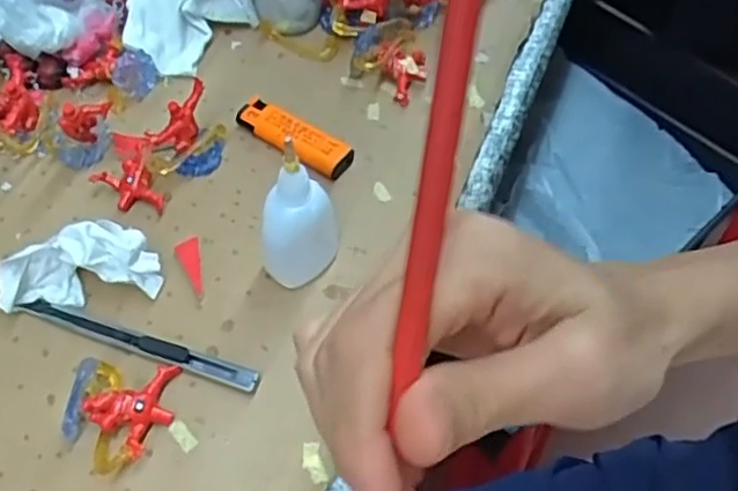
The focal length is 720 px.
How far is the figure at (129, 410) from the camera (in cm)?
35.5
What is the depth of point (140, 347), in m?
0.379
